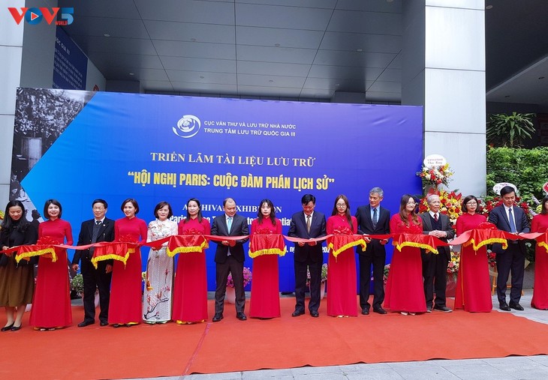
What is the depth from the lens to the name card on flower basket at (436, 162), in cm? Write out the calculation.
Opposite edges: (423, 162), (446, 160)
True size across the line of sight ≈ 37.7 cm
Size in the image = √((446 - 423)² + (162 - 160)²) = 23 px
Focal length ≈ 390 px
Distance = focal length · true size / size in the image = 390 · 37.7 / 23 = 639.3 cm
